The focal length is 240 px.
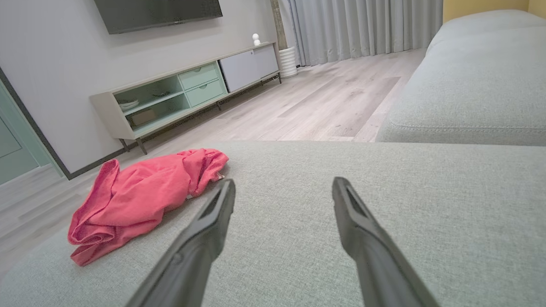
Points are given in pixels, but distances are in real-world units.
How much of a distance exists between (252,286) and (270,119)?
172.3 cm

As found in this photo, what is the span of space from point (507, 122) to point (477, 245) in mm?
375

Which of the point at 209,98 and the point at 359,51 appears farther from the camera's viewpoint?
the point at 359,51

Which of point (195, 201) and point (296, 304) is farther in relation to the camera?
point (195, 201)

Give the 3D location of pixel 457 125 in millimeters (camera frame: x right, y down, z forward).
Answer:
(355, -54, 456)

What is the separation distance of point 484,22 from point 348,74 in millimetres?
1331

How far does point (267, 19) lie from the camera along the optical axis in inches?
131.20

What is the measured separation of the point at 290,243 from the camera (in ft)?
0.759

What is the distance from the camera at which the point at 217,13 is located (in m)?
2.616

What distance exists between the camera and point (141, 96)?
209.6 cm

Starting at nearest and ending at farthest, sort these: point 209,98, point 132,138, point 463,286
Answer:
point 463,286 < point 132,138 < point 209,98

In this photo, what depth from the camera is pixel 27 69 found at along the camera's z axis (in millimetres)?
1582

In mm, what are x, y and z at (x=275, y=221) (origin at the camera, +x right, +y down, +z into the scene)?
(3, 75, 264)

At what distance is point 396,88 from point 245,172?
1.780 metres

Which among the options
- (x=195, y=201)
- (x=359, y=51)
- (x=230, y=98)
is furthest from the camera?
(x=359, y=51)

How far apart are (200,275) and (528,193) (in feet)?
0.971

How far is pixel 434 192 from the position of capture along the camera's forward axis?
24.2cm

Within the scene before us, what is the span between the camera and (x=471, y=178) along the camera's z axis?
0.249 metres

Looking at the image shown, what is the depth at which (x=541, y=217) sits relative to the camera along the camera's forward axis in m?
0.183

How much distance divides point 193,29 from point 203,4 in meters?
0.260

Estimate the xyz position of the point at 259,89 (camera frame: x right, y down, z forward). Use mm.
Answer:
(-163, -807, 3125)

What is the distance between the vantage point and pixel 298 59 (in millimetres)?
4004

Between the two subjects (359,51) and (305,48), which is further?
(305,48)
